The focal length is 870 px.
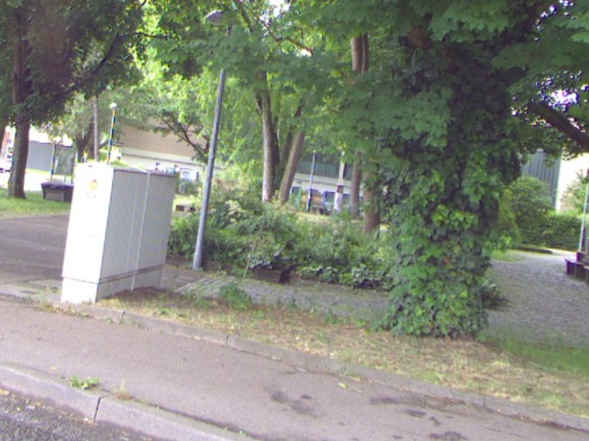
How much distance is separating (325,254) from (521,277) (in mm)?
9540

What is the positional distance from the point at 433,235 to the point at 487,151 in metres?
0.92

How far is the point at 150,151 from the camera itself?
71.5 m

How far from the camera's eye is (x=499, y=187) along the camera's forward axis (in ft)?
26.6

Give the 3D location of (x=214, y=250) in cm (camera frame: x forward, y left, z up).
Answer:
(1481, 139, -49)

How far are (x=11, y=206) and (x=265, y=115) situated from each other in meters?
19.9

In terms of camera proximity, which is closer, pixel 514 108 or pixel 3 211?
pixel 514 108

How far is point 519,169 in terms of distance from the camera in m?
9.25

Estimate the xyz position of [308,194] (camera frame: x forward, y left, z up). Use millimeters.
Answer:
(61514, -791, 1800)

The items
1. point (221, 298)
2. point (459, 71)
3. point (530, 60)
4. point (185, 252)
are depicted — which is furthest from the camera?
point (185, 252)

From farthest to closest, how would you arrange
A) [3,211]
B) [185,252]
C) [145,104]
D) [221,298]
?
[145,104] > [3,211] > [185,252] > [221,298]

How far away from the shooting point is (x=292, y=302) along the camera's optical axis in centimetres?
1109

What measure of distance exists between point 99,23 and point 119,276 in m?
17.2

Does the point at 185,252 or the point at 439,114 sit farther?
the point at 185,252

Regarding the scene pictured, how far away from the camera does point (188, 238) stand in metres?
14.9

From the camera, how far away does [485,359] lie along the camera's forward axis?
330 inches

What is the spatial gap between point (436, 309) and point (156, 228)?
10.4 ft

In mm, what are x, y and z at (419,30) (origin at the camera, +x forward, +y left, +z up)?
(8002, -1096, 1652)

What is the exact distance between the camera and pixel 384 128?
8050 millimetres

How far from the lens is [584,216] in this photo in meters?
59.1

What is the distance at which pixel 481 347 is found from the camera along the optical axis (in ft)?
28.9

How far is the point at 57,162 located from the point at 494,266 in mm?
25092

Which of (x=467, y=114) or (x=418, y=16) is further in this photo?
(x=467, y=114)
